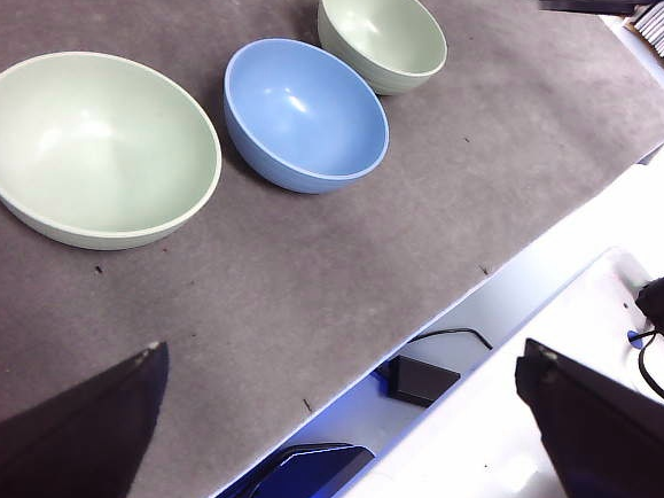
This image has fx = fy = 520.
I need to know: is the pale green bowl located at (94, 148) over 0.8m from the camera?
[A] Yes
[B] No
B

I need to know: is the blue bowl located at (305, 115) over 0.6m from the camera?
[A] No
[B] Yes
A

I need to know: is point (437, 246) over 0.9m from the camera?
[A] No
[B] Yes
A

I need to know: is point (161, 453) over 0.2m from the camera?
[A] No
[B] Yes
A

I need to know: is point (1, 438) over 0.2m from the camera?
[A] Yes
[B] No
B

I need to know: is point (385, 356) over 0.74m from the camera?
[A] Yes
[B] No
B

